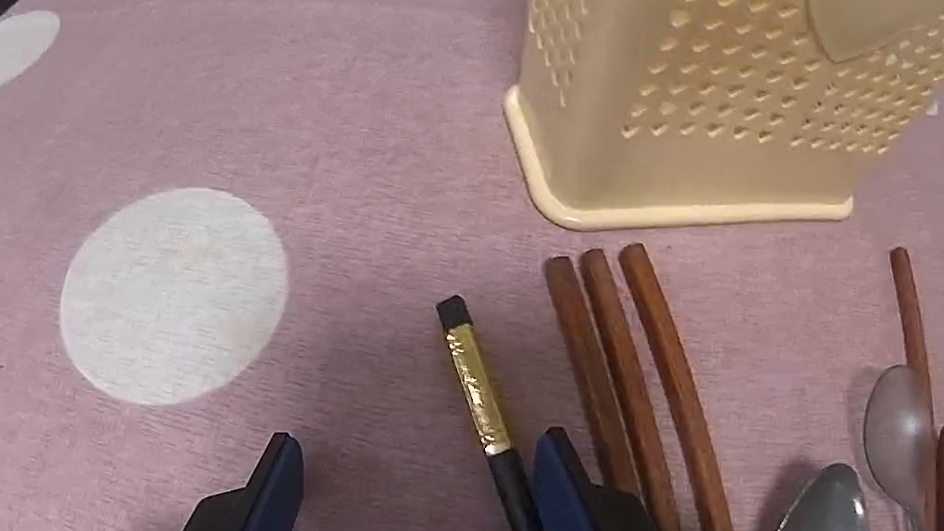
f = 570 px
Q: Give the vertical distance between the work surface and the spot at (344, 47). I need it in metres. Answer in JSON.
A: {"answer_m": 0.000}
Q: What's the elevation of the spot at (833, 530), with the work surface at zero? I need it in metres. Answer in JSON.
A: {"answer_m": 0.020}
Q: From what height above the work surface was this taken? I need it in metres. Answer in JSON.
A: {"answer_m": 0.129}
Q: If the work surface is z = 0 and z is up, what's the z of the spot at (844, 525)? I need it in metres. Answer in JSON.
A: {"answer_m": 0.020}
